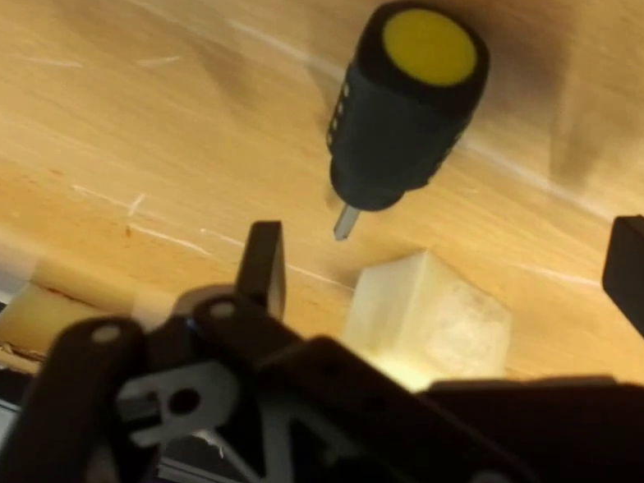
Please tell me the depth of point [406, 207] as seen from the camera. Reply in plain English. The z-distance from the camera to point [406, 207] is 21.9 cm.
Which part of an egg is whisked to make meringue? The white
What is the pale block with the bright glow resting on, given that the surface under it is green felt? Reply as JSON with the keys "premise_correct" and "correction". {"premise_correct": false, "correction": "The block is on a light wooden surface, not green felt."}
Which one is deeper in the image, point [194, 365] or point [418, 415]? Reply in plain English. Of the two, point [418, 415] and point [194, 365], the farther is point [194, 365].
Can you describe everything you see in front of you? I'm looking down at a scratched, light wooden surface. A short, stubby screwdriver with a black handle and a yellow end sits near the top, and a pale, translucent block lies below it. Dark gripper parts show along the bottom and right edge, and there is some clutter at the lower left.
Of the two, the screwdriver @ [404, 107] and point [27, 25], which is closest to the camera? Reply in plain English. Of the screwdriver @ [404, 107] and point [27, 25], the one in front from the camera's view is the screwdriver @ [404, 107].
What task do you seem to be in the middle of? Possibly picking up a tool
